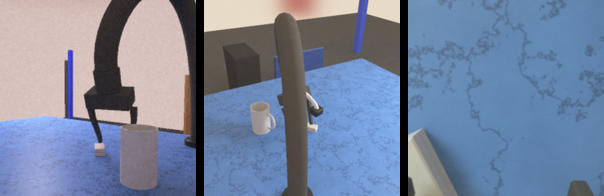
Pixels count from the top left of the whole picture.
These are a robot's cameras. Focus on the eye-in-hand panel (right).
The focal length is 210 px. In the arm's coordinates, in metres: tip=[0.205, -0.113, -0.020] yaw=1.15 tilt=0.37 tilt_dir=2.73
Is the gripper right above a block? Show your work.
Block: at (418, 166)
Going straight down, the gripper lands at: (491, 163)
Gap right in the image ≈ -0.041 m
Gap up in the image ≈ 0.007 m
Image right, in the arm's axes = (cos(yaw), sin(yaw)) = (cos(1.15), sin(1.15)) = (0.408, 0.913)
Image up, in the arm's axes = (-sin(yaw), cos(yaw)) = (-0.913, 0.408)
Move = gap right × image right + gap up × image up = -0.041 × (0.408, 0.913) + 0.007 × (-0.913, 0.408) = (-0.023, -0.035) m
New position = tip + move = (0.205, -0.113) + (-0.023, -0.035) = (0.182, -0.148) m
Distance to move = √((-0.023)² + (-0.035)²) = 0.042 m
Lined up (within 0.02 m)? 0.042 ≥ 0.02, so no
